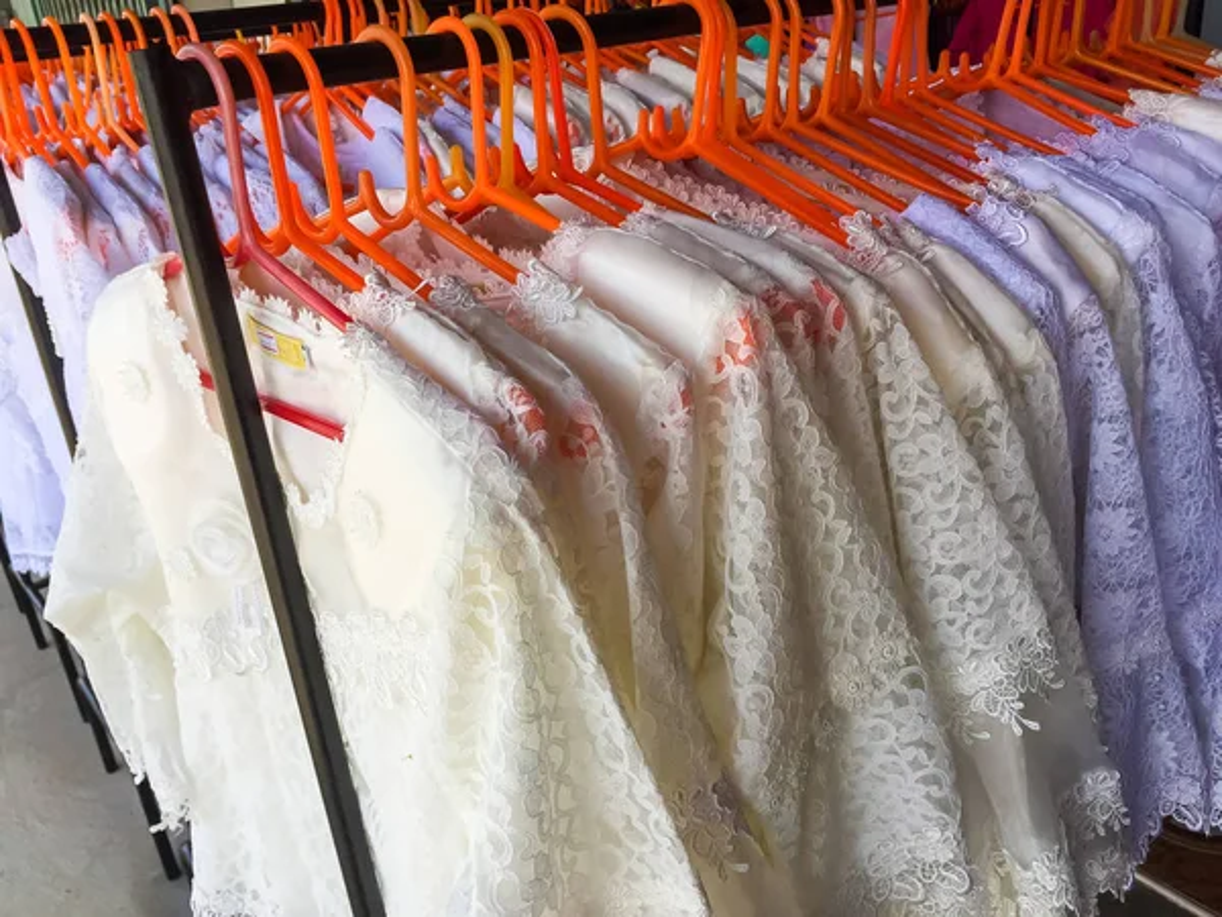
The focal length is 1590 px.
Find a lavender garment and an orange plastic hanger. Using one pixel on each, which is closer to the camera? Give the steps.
Lavender garment: at (1168, 451), depth ≈ 115.4 cm
Orange plastic hanger: at (251, 247), depth ≈ 98.6 cm
Depths: 98.6 < 115.4
Closer: orange plastic hanger
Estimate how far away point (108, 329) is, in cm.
102.8
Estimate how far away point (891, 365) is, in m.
0.992
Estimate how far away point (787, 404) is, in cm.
94.7
